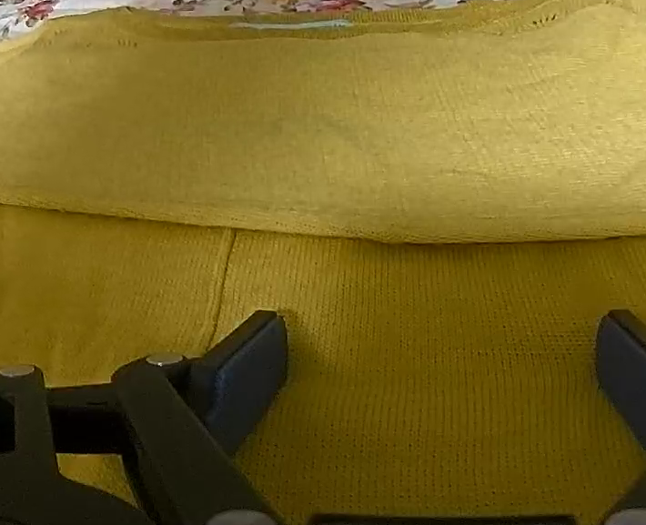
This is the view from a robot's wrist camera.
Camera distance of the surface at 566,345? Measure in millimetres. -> roughly 142 millimetres
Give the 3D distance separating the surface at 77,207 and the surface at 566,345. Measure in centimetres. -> roughly 14.6 centimetres
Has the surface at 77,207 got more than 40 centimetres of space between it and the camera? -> nope
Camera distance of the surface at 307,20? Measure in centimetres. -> roughly 29.6 centimetres
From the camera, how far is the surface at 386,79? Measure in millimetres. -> roughly 236 millimetres
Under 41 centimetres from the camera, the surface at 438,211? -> yep
